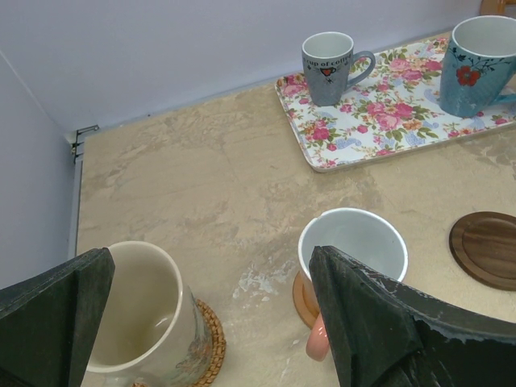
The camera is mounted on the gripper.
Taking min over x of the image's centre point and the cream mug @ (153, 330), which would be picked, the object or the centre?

the object

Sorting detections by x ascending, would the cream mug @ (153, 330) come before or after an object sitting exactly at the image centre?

before

